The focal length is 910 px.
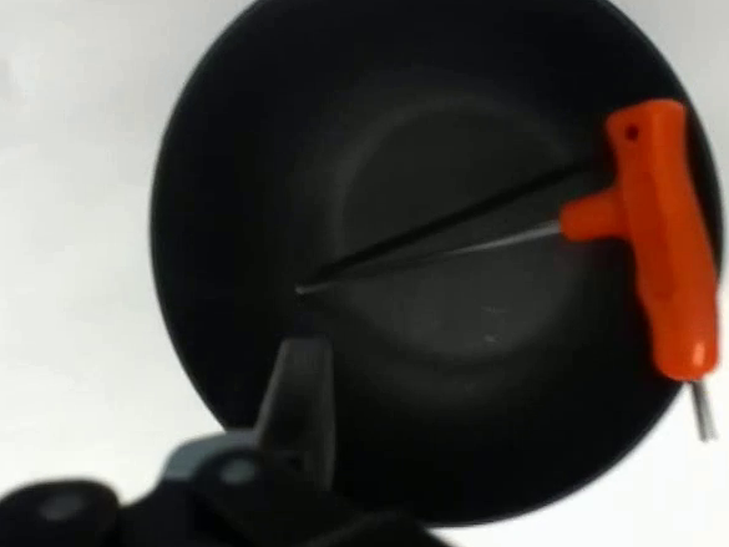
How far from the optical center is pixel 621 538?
0.347 meters

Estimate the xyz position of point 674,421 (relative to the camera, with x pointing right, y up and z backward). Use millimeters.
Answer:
(119, -57, -340)

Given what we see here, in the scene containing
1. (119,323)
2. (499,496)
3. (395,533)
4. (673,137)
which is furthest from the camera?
(119,323)

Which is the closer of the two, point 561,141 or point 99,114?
point 561,141

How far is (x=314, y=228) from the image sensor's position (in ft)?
1.222

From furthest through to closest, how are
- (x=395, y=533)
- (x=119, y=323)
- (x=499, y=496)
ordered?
(x=119, y=323) > (x=499, y=496) > (x=395, y=533)

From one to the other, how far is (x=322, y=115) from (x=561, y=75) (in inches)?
3.68

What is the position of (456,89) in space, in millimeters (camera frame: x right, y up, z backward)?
(35, 69, -346)

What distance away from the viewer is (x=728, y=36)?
0.328 metres

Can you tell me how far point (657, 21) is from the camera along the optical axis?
0.335m

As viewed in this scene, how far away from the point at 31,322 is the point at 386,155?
0.181 meters

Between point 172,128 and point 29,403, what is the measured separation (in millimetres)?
171

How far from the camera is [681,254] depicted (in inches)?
10.43

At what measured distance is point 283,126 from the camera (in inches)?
13.97

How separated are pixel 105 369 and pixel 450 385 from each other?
6.21 inches

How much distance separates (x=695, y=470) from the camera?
13.27 inches

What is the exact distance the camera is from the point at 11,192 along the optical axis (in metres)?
0.423

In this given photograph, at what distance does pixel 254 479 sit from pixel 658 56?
0.700ft

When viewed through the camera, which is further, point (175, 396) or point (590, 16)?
point (175, 396)

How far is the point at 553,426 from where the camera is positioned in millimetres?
320

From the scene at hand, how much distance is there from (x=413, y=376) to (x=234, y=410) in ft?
0.238

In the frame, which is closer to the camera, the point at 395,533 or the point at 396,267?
the point at 395,533

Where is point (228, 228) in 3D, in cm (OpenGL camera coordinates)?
(-5.1, 1.7, -35.6)
